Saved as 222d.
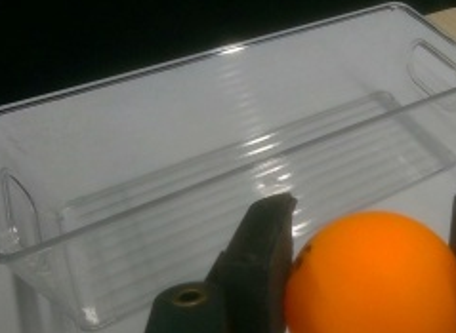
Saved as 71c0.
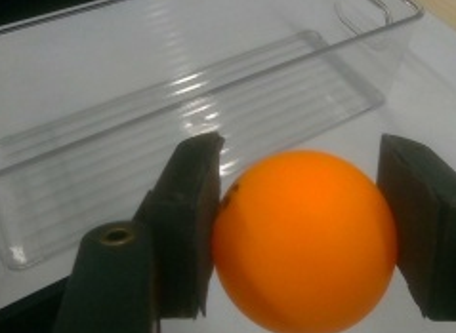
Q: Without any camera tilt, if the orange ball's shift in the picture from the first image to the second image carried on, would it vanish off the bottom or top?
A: top
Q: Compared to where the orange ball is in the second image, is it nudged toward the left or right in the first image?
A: right
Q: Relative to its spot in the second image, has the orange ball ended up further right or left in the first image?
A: right
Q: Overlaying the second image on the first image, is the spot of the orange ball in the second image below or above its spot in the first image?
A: above
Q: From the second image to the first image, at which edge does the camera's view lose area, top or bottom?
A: bottom
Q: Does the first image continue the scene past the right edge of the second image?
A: no
